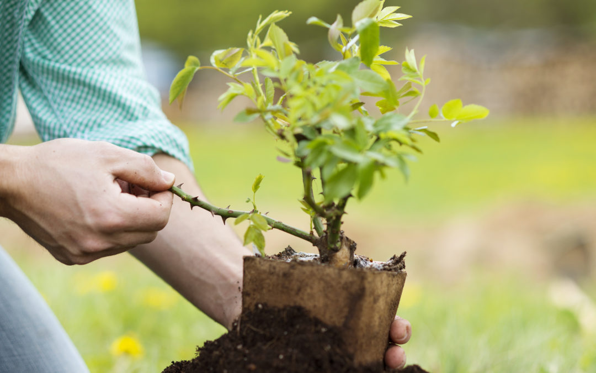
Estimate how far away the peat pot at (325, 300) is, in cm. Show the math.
Edge pixels: (242, 303), (395, 318)
True size ≈ 11.6 cm
Size in pixels = √((395 - 242)² + (318 - 303)²) = 154 px
Focal length ≈ 1530 px
Distance from the camera = focal length × true size / size in pixels = 1530 × 11.6 / 154 = 115.2 cm
